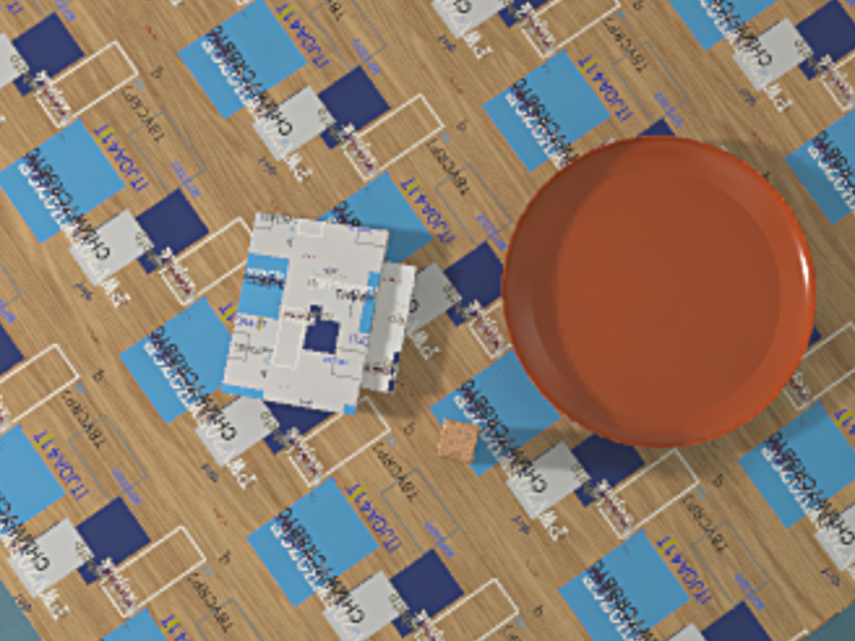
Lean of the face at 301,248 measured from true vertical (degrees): 81
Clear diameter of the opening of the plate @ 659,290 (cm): 25.0
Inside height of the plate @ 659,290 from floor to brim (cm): 1.7
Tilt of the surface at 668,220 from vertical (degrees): 90
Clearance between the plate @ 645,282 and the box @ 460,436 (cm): 5.6
